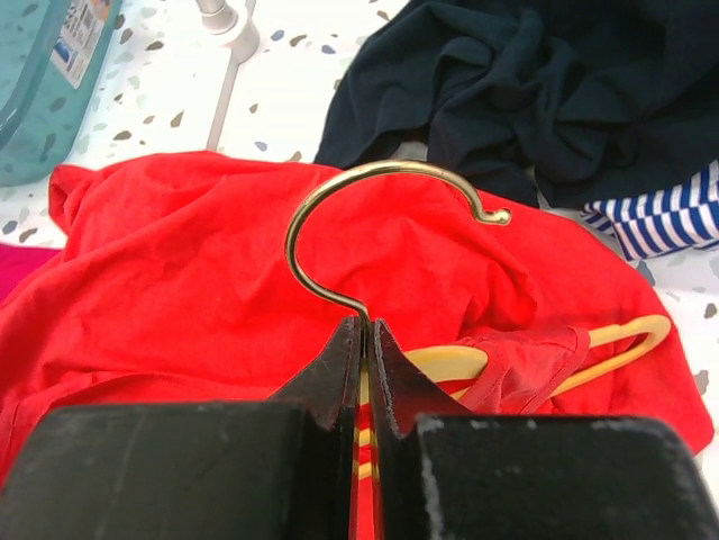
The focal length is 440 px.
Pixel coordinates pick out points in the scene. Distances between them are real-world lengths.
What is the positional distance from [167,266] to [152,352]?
0.065 meters

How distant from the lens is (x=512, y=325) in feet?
0.970

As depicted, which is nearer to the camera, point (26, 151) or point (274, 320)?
point (274, 320)

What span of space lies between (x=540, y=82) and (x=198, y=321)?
28.7 centimetres

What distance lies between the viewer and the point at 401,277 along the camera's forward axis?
12.21 inches

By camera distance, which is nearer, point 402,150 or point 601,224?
point 601,224

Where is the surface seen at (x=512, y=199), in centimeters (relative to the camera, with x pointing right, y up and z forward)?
(10.4, 5.5, 31.6)

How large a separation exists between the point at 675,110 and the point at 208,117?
1.160 feet

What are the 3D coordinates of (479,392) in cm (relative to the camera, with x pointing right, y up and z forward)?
(4.6, -4.8, 18.4)

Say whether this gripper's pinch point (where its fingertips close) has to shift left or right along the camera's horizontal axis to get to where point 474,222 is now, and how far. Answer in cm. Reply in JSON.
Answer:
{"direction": "right", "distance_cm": 7.4}

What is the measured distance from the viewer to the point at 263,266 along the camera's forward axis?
322 mm

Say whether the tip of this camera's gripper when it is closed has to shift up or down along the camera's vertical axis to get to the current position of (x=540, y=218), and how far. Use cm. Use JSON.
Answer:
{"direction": "up", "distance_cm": 5.7}

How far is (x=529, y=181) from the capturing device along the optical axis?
12.61 inches

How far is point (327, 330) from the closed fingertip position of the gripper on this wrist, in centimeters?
18.2

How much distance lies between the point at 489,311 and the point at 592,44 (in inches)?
7.31

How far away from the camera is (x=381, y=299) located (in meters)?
0.308

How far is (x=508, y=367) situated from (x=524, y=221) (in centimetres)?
13.7

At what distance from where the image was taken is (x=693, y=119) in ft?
0.752

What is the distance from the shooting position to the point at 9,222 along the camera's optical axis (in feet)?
1.349

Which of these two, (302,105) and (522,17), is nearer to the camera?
(522,17)

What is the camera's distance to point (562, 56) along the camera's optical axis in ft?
0.918

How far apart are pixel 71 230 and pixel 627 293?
1.340ft

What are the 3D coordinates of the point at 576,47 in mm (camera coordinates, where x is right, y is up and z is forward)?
(138, 152, 290)

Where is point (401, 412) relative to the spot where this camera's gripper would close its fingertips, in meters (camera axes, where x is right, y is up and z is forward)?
(0.007, -0.005, -0.076)

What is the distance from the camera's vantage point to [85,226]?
340 millimetres
